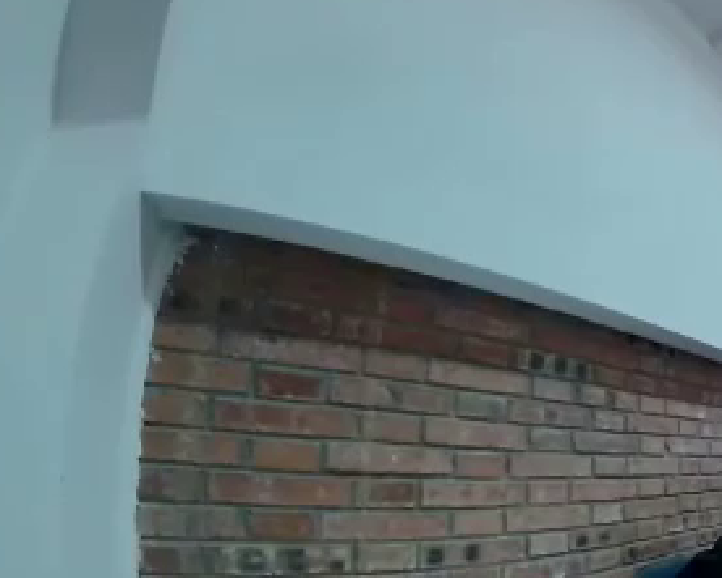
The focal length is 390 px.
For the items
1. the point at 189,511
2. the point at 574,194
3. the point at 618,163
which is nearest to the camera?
the point at 189,511

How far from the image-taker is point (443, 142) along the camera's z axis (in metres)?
0.736

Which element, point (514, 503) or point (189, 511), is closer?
point (189, 511)

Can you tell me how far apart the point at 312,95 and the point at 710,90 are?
5.474 feet

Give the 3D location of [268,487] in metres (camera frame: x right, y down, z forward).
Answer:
(-0.171, 0.315, 0.628)

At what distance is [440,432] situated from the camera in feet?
2.327

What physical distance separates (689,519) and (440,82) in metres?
1.316

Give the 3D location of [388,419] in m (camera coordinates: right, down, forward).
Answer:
(0.041, 0.234, 0.701)

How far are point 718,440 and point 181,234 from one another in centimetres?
153.6

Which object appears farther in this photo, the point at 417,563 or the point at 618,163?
the point at 618,163

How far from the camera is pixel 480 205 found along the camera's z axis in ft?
2.328

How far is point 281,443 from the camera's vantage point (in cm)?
65.7

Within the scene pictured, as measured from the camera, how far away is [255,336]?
712 millimetres

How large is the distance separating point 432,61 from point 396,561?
3.183 ft

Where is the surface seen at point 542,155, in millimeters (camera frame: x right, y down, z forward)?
(363, -303, 795)

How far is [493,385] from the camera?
29.95 inches

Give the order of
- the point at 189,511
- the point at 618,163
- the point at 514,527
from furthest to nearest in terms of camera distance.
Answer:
the point at 618,163, the point at 514,527, the point at 189,511

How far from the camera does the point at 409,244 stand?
0.654 m

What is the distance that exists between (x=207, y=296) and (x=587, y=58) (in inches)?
44.02

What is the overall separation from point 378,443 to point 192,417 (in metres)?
0.315

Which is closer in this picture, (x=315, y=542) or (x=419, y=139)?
(x=315, y=542)

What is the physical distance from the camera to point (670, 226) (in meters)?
0.856

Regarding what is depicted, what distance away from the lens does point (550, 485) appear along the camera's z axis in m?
0.705
